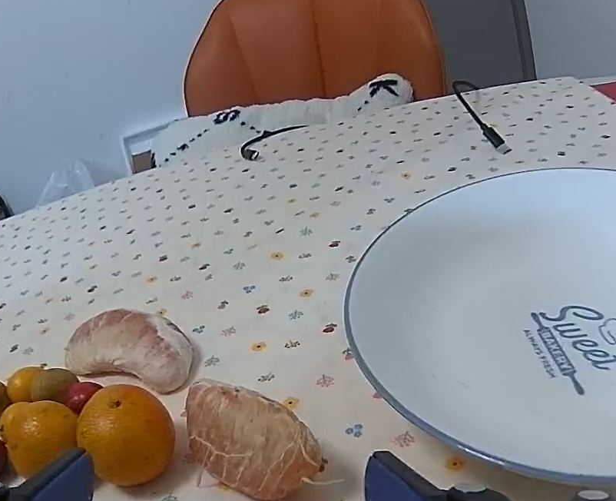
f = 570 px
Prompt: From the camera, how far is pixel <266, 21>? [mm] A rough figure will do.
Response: Around 973 mm

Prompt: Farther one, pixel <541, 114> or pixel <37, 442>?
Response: Pixel <541, 114>

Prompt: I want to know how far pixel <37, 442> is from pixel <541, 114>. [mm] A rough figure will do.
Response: Around 471 mm

